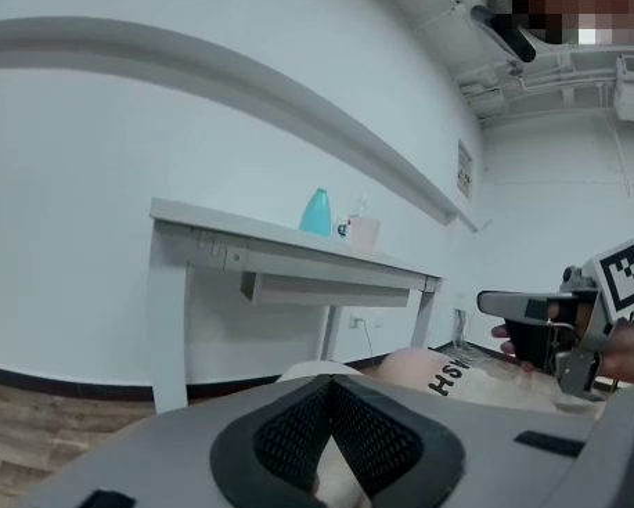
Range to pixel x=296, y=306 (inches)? 41.2 inches.
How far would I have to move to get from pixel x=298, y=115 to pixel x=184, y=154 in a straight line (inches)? 23.3 inches.
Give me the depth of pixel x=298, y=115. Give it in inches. 39.4 inches.
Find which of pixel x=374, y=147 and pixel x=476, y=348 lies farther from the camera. Pixel x=476, y=348.
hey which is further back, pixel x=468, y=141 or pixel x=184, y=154 Pixel x=468, y=141.
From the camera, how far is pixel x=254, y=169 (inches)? 35.7 inches.
